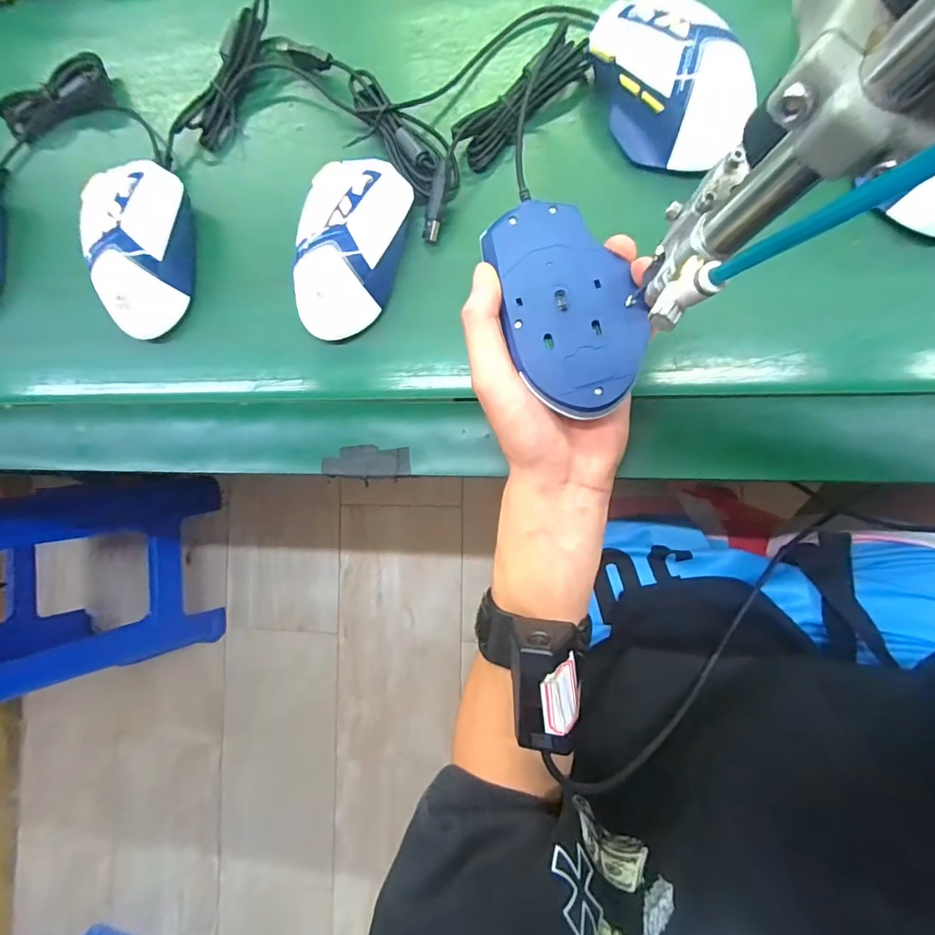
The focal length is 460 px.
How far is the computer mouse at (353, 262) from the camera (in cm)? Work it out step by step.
Opposite edges: (368, 158), (329, 342)
Real size ≈ 12.9 cm
Size in pixels = √((368 - 329)² + (342 - 158)²) = 188 px
Distance from the camera = focal length · real size / size in pixels = 460 · 12.9 / 188 = 31.6 cm
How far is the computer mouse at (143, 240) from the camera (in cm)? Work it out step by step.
Opposite edges: (126, 163), (155, 340)
Real size ≈ 13.0 cm
Size in pixels = √((155 - 126)² + (340 - 163)²) = 179 px
Distance from the camera = focal length · real size / size in pixels = 460 · 13.0 / 179 = 33.4 cm
